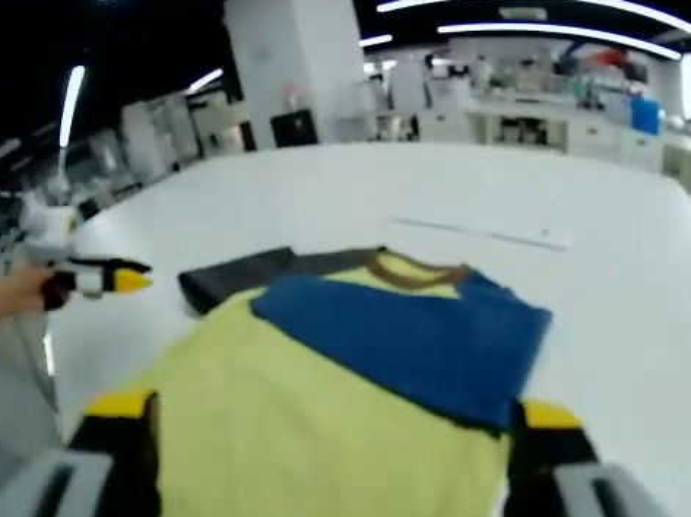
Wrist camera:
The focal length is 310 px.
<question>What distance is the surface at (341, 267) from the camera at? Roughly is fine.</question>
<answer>0.40 meters.</answer>
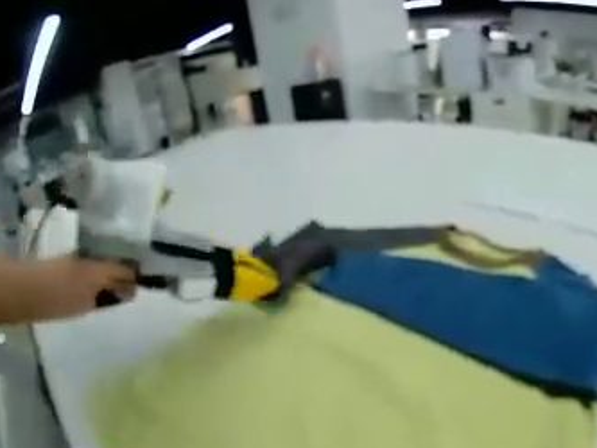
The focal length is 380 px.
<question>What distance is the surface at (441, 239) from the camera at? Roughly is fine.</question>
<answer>0.43 meters.</answer>
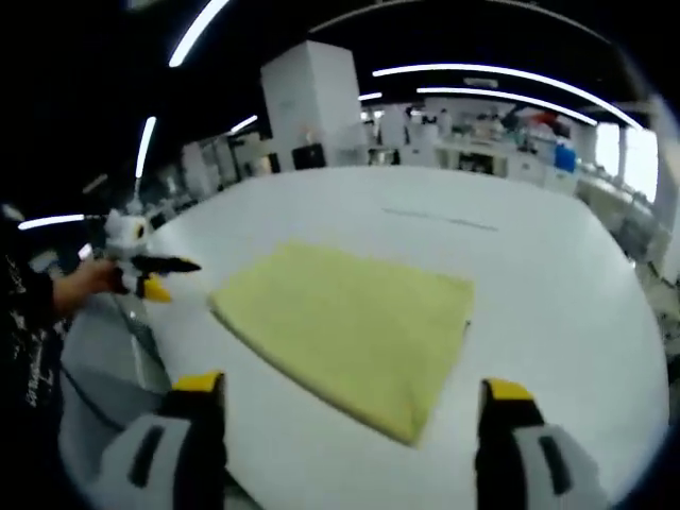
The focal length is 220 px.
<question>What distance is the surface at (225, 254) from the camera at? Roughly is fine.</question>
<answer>0.50 meters.</answer>
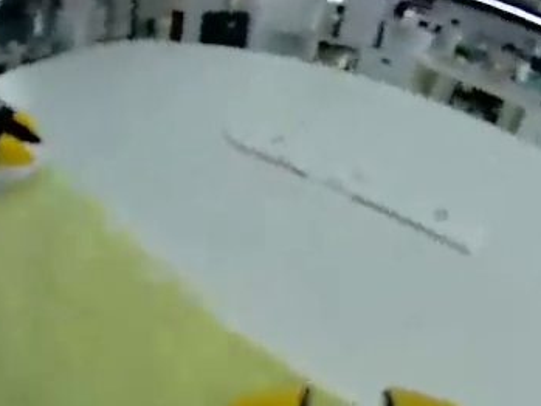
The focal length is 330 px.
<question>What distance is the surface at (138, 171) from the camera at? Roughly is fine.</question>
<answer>0.31 meters.</answer>
